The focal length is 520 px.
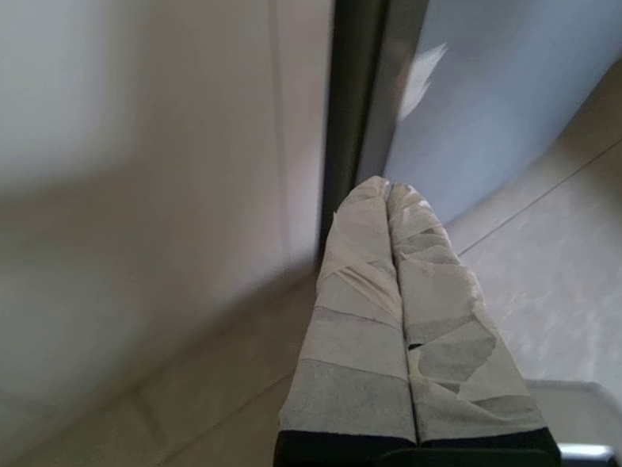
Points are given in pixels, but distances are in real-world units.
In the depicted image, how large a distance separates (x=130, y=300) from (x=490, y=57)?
1.824ft

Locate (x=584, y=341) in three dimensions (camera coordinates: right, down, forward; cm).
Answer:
(57.2, 22.6, 107.1)

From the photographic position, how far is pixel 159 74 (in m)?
0.440

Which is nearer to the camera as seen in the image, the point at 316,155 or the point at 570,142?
the point at 316,155

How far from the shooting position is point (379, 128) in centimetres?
61.4

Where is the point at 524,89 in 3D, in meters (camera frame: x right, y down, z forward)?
(0.309, -0.210, 0.740)

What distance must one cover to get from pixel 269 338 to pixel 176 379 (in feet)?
0.615

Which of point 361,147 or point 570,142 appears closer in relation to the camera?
point 361,147

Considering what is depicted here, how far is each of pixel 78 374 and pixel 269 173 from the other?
0.443 m

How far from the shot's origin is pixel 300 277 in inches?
42.60

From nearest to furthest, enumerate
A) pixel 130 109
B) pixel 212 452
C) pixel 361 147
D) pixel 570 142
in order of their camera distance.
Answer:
pixel 130 109 < pixel 361 147 < pixel 212 452 < pixel 570 142

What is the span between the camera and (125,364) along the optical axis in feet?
2.921

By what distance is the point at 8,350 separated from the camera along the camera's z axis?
643 mm

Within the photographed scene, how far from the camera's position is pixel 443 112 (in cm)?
63.3

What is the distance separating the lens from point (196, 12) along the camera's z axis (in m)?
0.411

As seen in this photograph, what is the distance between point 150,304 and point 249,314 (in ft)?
1.047

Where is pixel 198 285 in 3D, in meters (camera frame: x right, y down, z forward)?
(-0.177, 0.078, 0.819)

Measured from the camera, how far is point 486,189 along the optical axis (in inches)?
43.19

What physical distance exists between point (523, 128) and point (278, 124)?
50.6 cm

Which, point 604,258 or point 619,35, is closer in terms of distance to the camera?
point 619,35

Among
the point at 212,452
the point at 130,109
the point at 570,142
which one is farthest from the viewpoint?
the point at 570,142

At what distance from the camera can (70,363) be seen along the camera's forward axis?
2.515ft

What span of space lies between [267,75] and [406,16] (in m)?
0.147
